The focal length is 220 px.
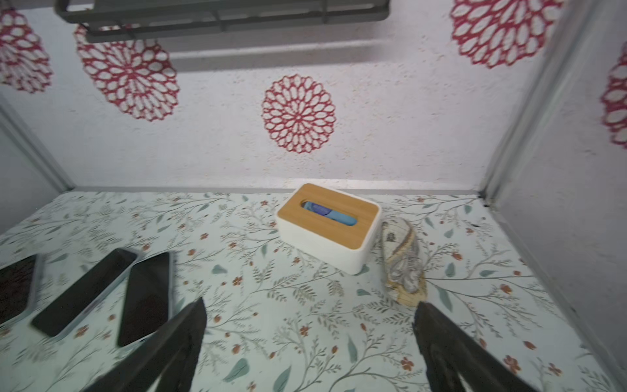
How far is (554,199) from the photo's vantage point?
39.9cm

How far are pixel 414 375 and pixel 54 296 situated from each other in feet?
1.95

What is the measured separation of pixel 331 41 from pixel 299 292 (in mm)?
424

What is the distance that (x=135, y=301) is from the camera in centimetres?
35.9

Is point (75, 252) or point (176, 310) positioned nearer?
point (176, 310)

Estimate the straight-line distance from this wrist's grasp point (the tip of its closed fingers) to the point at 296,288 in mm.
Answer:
292

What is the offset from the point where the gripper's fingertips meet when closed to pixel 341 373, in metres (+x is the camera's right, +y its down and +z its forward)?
(0.039, 0.167, 0.183)

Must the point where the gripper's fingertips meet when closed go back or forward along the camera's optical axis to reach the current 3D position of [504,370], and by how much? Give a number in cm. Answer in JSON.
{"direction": "back", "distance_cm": 3.4}

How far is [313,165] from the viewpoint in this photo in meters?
0.57

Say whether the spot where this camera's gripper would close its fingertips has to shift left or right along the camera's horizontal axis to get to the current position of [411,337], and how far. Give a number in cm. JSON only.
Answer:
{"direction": "right", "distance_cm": 13.8}

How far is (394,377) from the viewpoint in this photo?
0.27 meters

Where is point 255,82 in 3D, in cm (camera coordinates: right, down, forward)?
(-12.0, -21.5, 46.5)

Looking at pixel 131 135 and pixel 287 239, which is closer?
pixel 287 239

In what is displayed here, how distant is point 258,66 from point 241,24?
0.13 meters

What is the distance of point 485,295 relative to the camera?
0.34 meters

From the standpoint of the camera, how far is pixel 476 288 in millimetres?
344

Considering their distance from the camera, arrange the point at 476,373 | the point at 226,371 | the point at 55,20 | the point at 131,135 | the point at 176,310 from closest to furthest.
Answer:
the point at 476,373
the point at 226,371
the point at 176,310
the point at 55,20
the point at 131,135

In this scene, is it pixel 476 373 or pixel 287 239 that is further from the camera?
pixel 287 239

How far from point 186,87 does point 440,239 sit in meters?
0.61

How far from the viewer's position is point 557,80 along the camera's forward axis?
38.0cm

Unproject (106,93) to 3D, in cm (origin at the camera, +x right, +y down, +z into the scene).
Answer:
(-48.0, -21.2, 51.0)

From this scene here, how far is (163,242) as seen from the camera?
1.521 feet

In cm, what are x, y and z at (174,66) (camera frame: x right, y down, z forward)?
(-29.0, -24.5, 46.3)

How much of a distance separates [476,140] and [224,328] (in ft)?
1.98

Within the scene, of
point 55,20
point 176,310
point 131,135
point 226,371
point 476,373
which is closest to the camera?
point 476,373

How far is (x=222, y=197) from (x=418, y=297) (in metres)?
0.48

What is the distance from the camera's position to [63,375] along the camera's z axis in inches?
11.67
